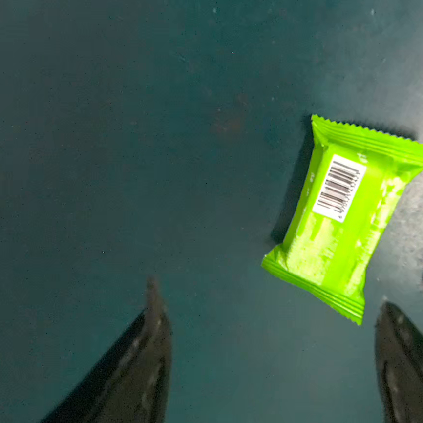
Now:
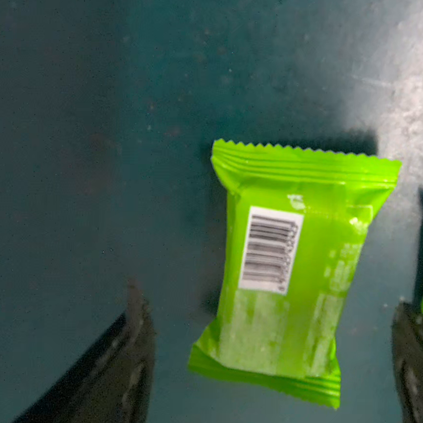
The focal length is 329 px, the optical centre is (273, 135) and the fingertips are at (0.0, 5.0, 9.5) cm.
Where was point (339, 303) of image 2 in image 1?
[377, 236]
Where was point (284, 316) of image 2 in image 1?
[337, 239]
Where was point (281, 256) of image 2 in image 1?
[345, 193]
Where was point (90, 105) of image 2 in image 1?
[240, 76]
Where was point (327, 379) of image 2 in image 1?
[356, 300]
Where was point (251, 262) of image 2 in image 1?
[325, 193]
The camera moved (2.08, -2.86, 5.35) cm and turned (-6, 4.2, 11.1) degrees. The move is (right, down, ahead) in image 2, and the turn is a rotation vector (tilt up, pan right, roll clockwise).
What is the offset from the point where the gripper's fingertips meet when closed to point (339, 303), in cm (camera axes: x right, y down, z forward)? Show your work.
Match in image 1: (377, 236)
Lens distortion: small
Without the rotation = (377, 236) rotated by (6, -4.2, -11.1) degrees = (362, 179)
Disparity in y = 179 - 303 = -124 px
Pixels from centre = 179 - 135 = 44 px
Depth = (focal length × move down - pixels from centre × move ahead) / disparity = (329 × (-2.86) - 44 × 5.35) / (-124) = (-940.94 - 235.4) / (-124) = -1176.34 / (-124) = 9.5 cm
Right of the camera ≈ 1.9 cm
Down from the camera ≈ 4.6 cm
Offset = (right, down, depth) - fingertips = (1.9, 4.6, 9.5) - (0.0, 5.0, 9.5) = (1.9, -0.4, 0.0) cm
Between the fingers? yes
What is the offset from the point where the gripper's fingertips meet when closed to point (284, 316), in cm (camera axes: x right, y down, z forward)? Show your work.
Match in image 1: (337, 239)
Lens distortion: small
Without the rotation = (337, 239) rotated by (6, -4.2, -11.1) degrees = (326, 190)
Disparity in y = 190 - 316 = -126 px
Pixels from centre = 190 - 135 = 55 px
Depth = (focal length × move down - pixels from centre × move ahead) / disparity = (329 × (-2.86) - 55 × 5.35) / (-126) = (-940.94 - 294.25) / (-126) = -1235.19 / (-126) = 9.8 cm
Right of the camera ≈ 0.3 cm
Down from the camera ≈ 5.1 cm
Offset = (right, down, depth) - fingertips = (0.3, 5.1, 9.8) - (0.0, 5.0, 9.5) = (0.3, 0.1, 0.3) cm
Between the fingers? yes
